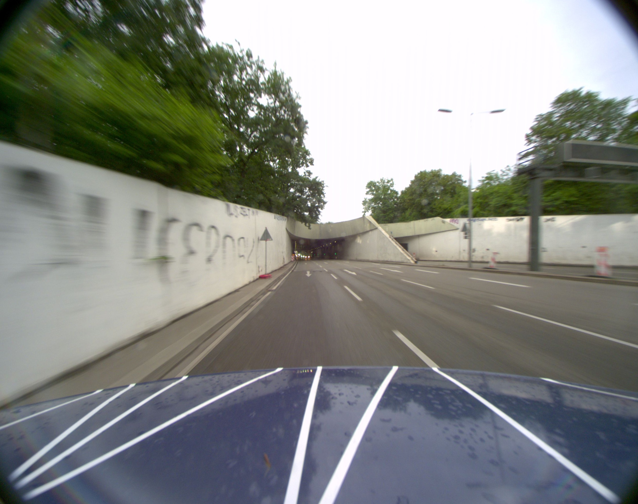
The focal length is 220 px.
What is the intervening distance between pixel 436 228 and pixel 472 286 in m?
33.8

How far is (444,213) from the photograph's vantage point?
43.0 m

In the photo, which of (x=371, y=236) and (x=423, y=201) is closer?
(x=371, y=236)

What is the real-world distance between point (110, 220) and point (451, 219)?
135 ft

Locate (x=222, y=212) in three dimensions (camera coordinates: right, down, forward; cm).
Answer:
(-329, -139, 751)

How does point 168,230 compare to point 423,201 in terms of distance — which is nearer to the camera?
point 168,230

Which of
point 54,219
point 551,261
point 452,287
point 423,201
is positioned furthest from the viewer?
point 423,201

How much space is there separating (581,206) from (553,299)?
31127 mm

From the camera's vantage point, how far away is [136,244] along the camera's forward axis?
3.85 meters

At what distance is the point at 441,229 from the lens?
1519 inches

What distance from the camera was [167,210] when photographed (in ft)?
15.4

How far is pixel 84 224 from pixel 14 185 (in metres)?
0.76

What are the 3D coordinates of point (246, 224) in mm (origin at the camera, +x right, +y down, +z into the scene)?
(-3455, -1400, 10506)

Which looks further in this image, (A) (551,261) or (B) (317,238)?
(B) (317,238)

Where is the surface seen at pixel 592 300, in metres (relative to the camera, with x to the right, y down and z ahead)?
(8.10, 1.35, 6.67)

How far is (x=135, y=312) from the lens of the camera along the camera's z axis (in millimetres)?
3795

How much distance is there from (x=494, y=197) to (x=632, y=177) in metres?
20.6

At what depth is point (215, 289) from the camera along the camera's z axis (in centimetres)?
689

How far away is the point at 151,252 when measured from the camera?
4200 mm

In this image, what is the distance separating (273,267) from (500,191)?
30.6m

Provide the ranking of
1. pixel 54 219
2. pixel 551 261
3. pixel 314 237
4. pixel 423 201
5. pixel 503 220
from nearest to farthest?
1. pixel 54 219
2. pixel 551 261
3. pixel 503 220
4. pixel 423 201
5. pixel 314 237

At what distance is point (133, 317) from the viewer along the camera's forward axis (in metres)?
3.72

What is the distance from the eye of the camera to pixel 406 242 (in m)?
51.2
